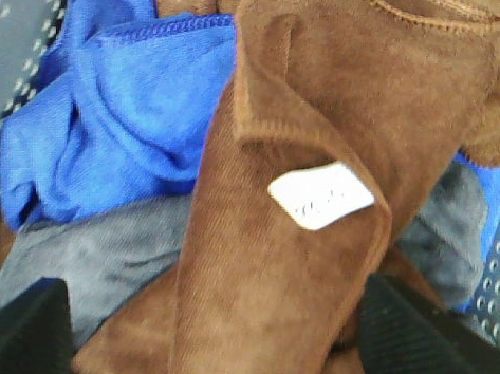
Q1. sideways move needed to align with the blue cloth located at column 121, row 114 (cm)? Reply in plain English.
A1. Taken left-right from the claw, the blue cloth located at column 121, row 114 is located 4.1 centimetres left.

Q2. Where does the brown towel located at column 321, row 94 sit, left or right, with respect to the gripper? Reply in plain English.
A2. Compared with the jaws, the brown towel located at column 321, row 94 is off to the right.

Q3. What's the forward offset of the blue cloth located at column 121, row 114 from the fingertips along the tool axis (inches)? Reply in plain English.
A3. In the pointing direction, the distance still to close between the jaws and the blue cloth located at column 121, row 114 is 5.2 inches.

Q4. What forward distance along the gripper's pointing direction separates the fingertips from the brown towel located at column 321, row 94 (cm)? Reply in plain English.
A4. Measured along the approach axis, the fingertips are short of the brown towel located at column 321, row 94 by 12.7 centimetres.

